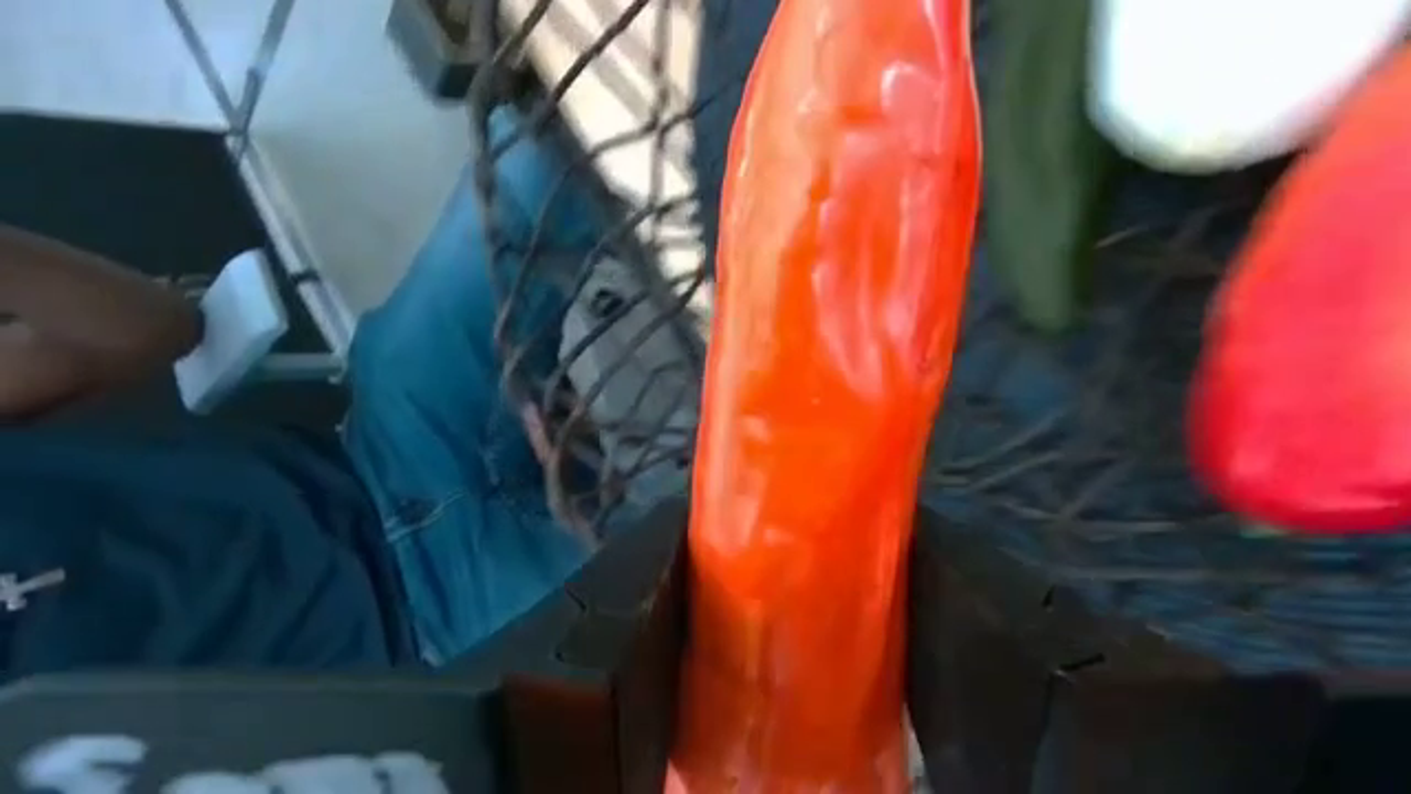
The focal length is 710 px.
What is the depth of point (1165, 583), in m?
0.218
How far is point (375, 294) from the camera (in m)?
1.890
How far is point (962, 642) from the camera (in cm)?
7.3
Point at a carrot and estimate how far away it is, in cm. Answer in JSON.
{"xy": [805, 596], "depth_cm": 8.0}
